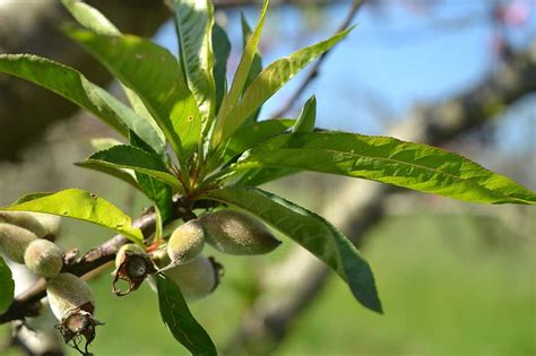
Operator: Quick check: width of the unripe peach @ (x=238, y=233) (centimetres)? Answer in JSON.
Robot: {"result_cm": 1.3}
Operator: The unripe peach @ (x=238, y=233), length end to end (centimetres)? Answer in JSON.
Robot: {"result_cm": 2.4}
